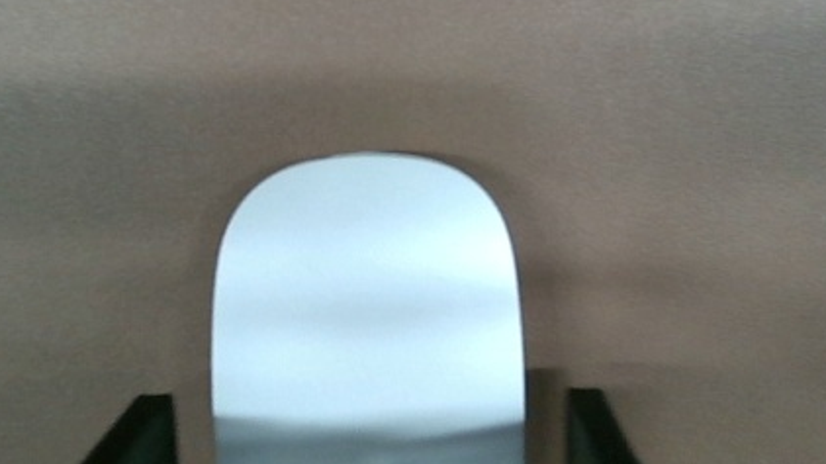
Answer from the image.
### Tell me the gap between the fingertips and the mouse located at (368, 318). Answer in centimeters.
Around 3.4 cm to the mouse located at (368, 318).

